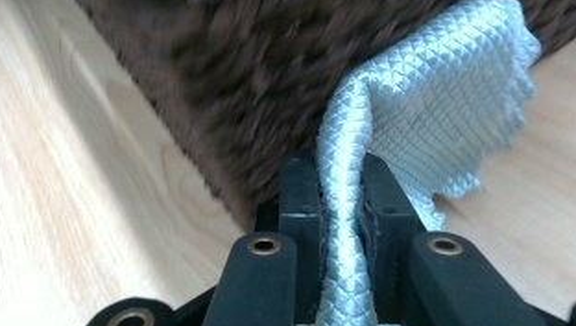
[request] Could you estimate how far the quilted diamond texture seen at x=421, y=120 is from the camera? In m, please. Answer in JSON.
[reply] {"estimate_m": 0.112}
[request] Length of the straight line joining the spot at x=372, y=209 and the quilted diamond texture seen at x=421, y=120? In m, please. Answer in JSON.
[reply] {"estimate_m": 0.043}
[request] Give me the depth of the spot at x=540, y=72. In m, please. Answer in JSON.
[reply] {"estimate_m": 0.186}
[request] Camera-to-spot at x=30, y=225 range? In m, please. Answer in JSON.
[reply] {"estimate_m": 0.166}
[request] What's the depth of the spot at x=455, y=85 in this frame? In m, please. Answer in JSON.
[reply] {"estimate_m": 0.105}
